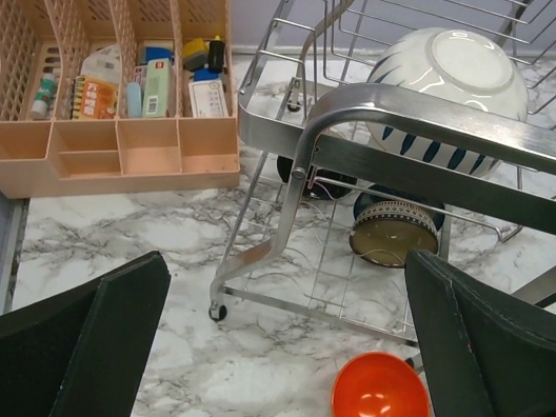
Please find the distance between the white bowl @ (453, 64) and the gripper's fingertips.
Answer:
16.9 cm
